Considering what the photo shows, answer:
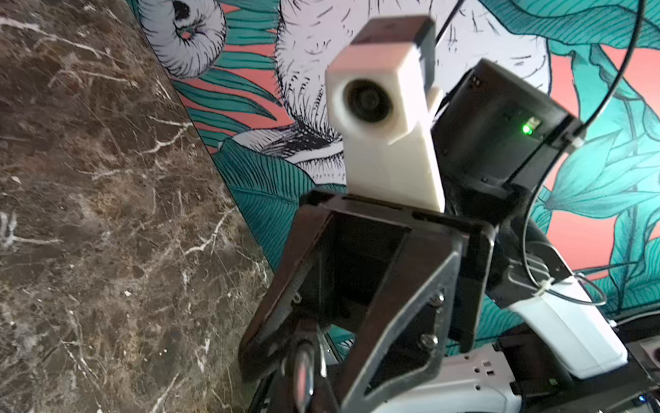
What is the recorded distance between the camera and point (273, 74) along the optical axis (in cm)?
67.6

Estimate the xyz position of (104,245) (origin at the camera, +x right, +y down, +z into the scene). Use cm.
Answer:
(-26.3, 4.2, 37.8)

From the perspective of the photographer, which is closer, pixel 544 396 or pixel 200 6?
pixel 544 396

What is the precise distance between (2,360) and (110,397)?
0.101 metres

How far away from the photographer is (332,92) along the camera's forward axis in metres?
0.145

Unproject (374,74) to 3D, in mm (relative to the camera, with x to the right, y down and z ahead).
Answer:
(16, -47, 131)

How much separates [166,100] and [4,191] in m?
0.342

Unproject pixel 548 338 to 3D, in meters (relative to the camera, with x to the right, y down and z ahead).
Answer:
(0.190, 0.108, 0.324)

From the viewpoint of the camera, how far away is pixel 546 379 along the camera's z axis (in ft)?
1.338

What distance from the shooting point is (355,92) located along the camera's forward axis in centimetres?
14.2

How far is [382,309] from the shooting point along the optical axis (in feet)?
0.436

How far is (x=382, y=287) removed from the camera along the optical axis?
5.50 inches

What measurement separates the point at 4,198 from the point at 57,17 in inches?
11.23

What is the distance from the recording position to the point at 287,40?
2.149ft

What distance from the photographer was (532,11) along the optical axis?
0.582 m

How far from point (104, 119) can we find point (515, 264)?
1.666 ft

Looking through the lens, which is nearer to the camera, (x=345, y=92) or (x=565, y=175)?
(x=345, y=92)

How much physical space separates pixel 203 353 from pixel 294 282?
37.7 cm

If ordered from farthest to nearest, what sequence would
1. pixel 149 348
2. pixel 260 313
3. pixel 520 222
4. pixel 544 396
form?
pixel 544 396 > pixel 149 348 > pixel 520 222 > pixel 260 313

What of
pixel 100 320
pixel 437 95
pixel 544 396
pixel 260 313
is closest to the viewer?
pixel 260 313

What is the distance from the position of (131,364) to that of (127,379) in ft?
0.048

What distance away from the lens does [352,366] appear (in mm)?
119

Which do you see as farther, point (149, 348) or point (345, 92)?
point (149, 348)
